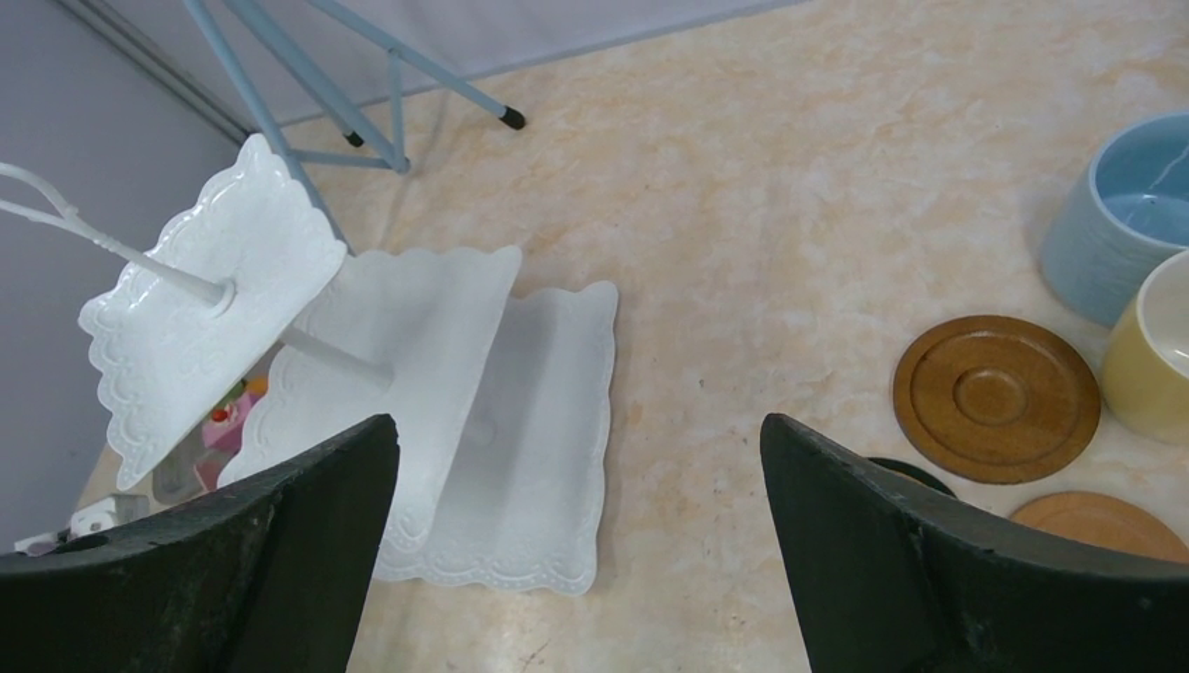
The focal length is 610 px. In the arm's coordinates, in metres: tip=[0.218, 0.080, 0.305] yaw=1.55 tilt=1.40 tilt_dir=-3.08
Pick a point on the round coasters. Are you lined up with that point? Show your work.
Round coasters: pixel (996, 396)
Where the gripper would land if lowered vertically: (763, 581)
Error right in the image ≈ 0.159 m
Error up in the image ≈ 0.099 m
Image right, in the arm's axes = (cos(yaw), sin(yaw)) = (cos(1.55), sin(1.55)) = (0.021, 1.000)
Image up, in the arm's axes = (-sin(yaw), cos(yaw)) = (-1.000, 0.021)
Move = error right · image right + error up · image up = 0.159 · (0.021, 1.000) + 0.099 · (-1.000, 0.021) = (-0.096, 0.161) m
New position = tip + move = (0.218, 0.080) + (-0.096, 0.161) = (0.122, 0.241) m
Length of the move = √((-0.096)² + 0.161²) = 0.187 m
Lined up (within 0.02 m)? 0.187 ≥ 0.02, so no
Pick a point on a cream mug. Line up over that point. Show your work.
Cream mug: pixel (1156, 349)
Where the gripper would land if lowered vertically: (763, 581)
Error right in the image ≈ 0.207 m
Error up in the image ≈ 0.079 m
Image right, in the arm's axes = (cos(yaw), sin(yaw)) = (cos(1.55), sin(1.55)) = (0.021, 1.000)
Image up, in the arm's axes = (-sin(yaw), cos(yaw)) = (-1.000, 0.021)
Move = error right · image right + error up · image up = 0.207 · (0.021, 1.000) + 0.079 · (-1.000, 0.021) = (-0.075, 0.209) m
New position = tip + move = (0.218, 0.080) + (-0.075, 0.209) = (0.143, 0.289) m
Length of the move = √((-0.075)² + 0.209²) = 0.222 m
Lined up to begin with (within 0.02 m)? 0.222 ≥ 0.02, so no
